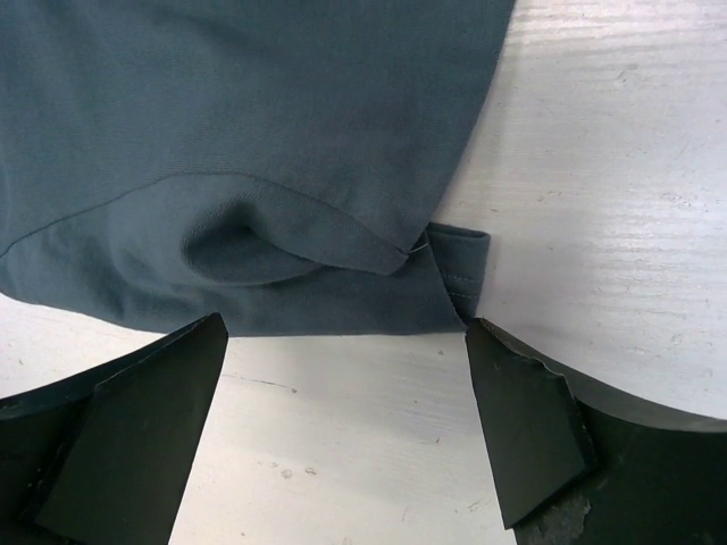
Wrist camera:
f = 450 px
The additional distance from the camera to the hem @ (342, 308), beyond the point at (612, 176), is 0.041 m.
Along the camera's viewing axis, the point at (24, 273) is 0.199 m out.
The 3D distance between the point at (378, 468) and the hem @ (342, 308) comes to 0.086 m.
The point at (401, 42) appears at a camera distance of 0.130 m.
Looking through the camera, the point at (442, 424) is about 0.185 m away.
